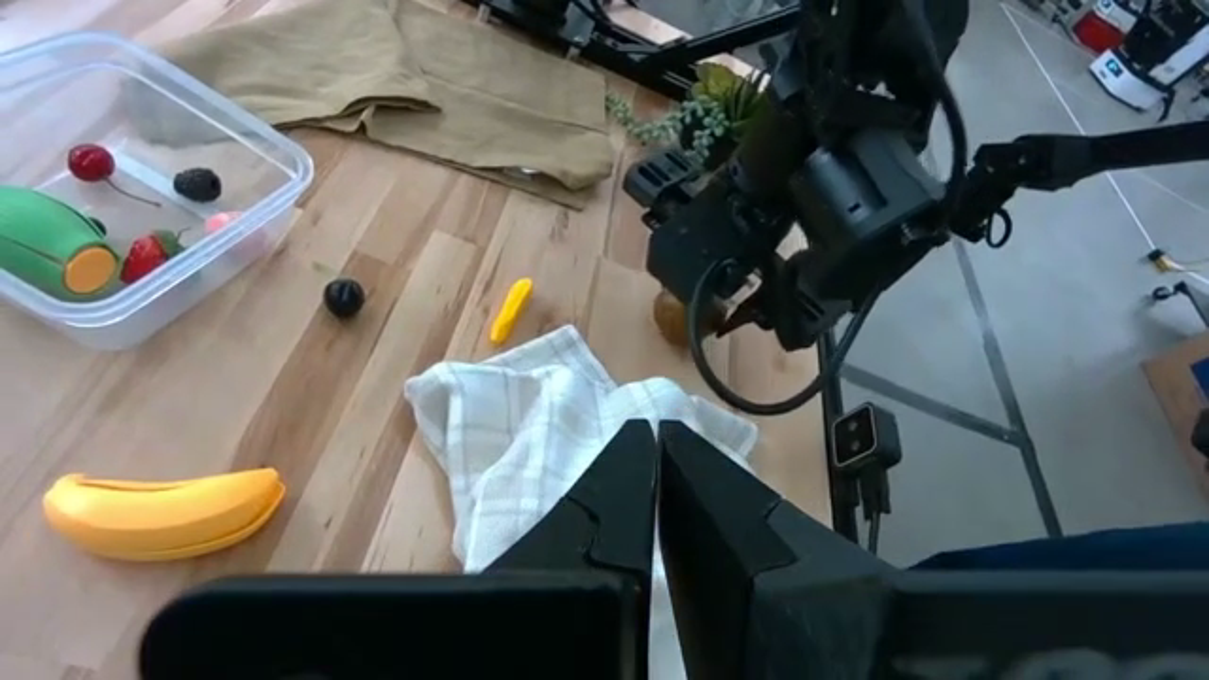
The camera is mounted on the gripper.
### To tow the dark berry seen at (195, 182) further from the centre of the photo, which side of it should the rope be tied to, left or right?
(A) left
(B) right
(A)

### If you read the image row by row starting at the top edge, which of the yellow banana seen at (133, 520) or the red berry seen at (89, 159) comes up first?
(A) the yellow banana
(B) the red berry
(B)

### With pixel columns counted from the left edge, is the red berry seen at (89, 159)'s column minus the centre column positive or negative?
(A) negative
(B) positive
(A)

